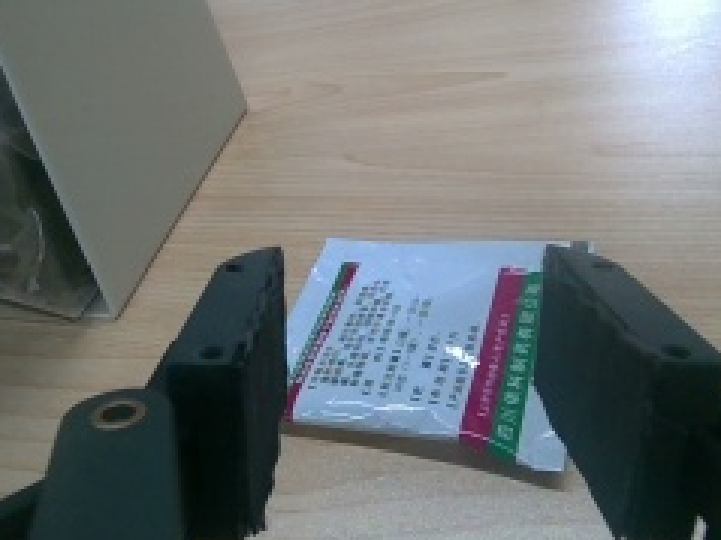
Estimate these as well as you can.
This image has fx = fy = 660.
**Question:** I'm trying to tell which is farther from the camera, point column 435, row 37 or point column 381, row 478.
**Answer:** Point column 435, row 37, it's more distant.

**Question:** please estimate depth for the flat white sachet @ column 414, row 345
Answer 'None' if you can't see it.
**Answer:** Close to 0.176m.

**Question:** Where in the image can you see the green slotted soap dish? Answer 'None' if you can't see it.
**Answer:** None

